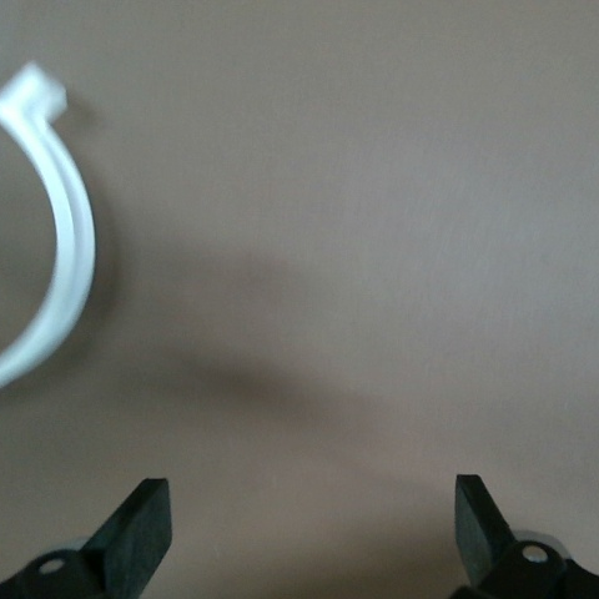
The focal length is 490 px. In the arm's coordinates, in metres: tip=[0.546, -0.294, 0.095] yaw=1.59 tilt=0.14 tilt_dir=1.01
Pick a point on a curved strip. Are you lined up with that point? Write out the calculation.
Curved strip: at (30, 100)
Where the gripper would land: (304, 387)
Error right in the image ≈ -0.120 m
Error up in the image ≈ 0.147 m
Image right, in the arm's axes = (cos(yaw), sin(yaw)) = (cos(1.59), sin(1.59)) = (-0.019, 1.000)
Image up, in the arm's axes = (-sin(yaw), cos(yaw)) = (-1.000, -0.019)
Move = error right · image right + error up · image up = -0.120 · (-0.019, 1.000) + 0.147 · (-1.000, -0.019) = (-0.145, -0.123) m
New position = tip + move = (0.546, -0.294) + (-0.145, -0.123) = (0.401, -0.417) m
Distance to move = √((-0.145)² + (-0.123)²) = 0.190 m
Lined up (within 0.02 m)? 0.190 ≥ 0.02, so no
